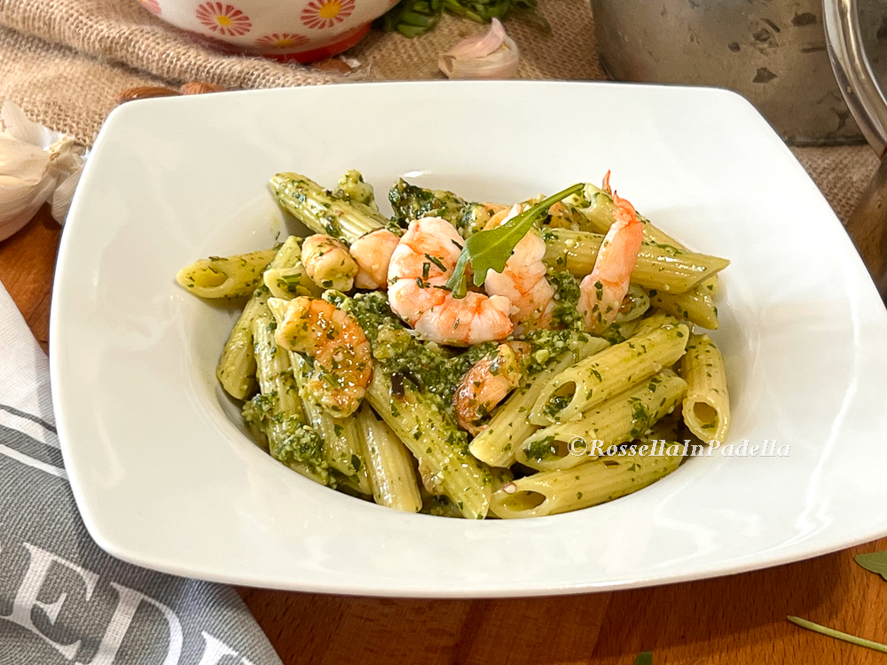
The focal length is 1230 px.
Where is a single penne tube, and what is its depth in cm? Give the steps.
Location: (328, 425)
Endpoints: (268, 302), (367, 494)
Apparent span = √((367 − 268)² + (494 − 302)²) = 216 px
Real span ≈ 5.6 cm
Distance from the camera = focal length × real span / apparent span = 1230 × 5.6 / 216 = 31.9 cm
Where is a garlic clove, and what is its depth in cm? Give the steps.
Location: (482, 56)
Endpoints: (438, 66), (517, 48)
Apparent span = √((517 − 438)² + (66 − 48)²) = 81 px
Real span ≈ 3.1 cm
Distance from the camera = focal length × real span / apparent span = 1230 × 3.1 / 81 = 47.1 cm
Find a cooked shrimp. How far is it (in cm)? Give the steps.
Location: (612, 268)
Endpoints: (591, 332), (631, 206)
Apparent span = √((631 − 591)² + (332 − 206)²) = 132 px
Real span ≈ 3.6 cm
Distance from the camera = focal length × real span / apparent span = 1230 × 3.6 / 132 = 33.5 cm
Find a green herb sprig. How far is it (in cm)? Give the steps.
Location: (498, 245)
Endpoints: (448, 287), (579, 183)
Apparent span = √((579 − 448)² + (287 − 183)²) = 167 px
Real span ≈ 4.1 cm
Distance from the camera = focal length × real span / apparent span = 1230 × 4.1 / 167 = 30.2 cm
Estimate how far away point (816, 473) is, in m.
0.294
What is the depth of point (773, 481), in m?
0.295
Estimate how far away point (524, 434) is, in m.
0.315
